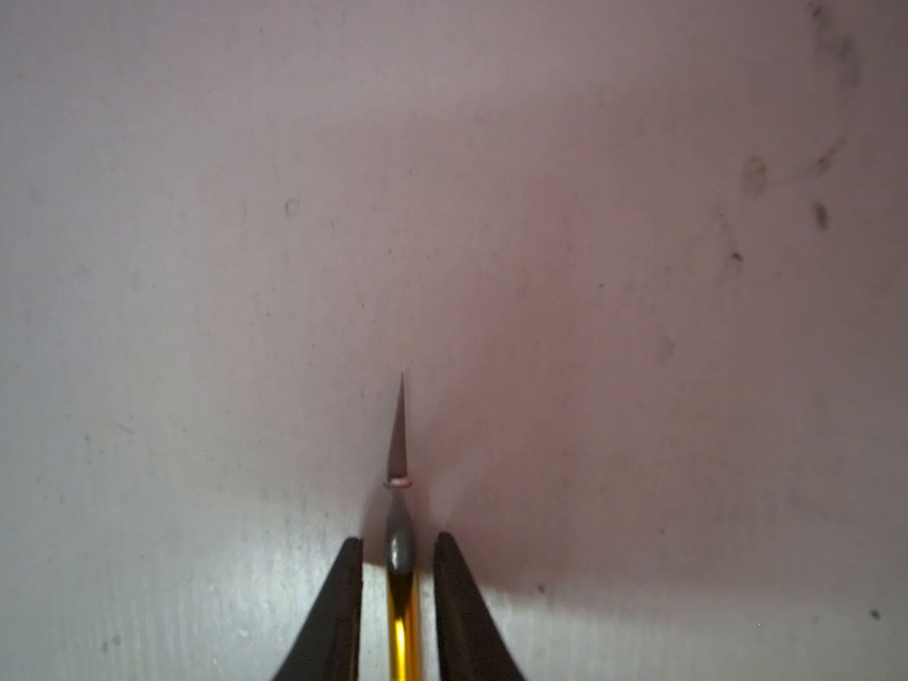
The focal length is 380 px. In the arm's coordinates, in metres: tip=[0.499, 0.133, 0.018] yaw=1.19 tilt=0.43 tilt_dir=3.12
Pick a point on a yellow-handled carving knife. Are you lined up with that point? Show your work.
Yellow-handled carving knife: at (401, 602)
Going straight down, the gripper lands at: (403, 557)
Gap right in the picture ≈ 0.000 m
Gap up in the picture ≈ -0.009 m
Picture right, in the arm's axes = (cos(yaw), sin(yaw)) = (cos(1.19), sin(1.19)) = (0.372, 0.928)
Picture up, in the arm's axes = (-sin(yaw), cos(yaw)) = (-0.928, 0.372)
Move = gap right × picture right + gap up × picture up = 0.000 × (0.372, 0.928) + (-0.009) × (-0.928, 0.372) = (0.008, -0.003) m
Goal = tip + move = (0.499, 0.133) + (0.008, -0.003) = (0.507, 0.130) m
Distance to move = √(0.008² + (-0.003)²) = 0.009 m
Lined up (within 0.02 m)? 0.009 < 0.02, so yes
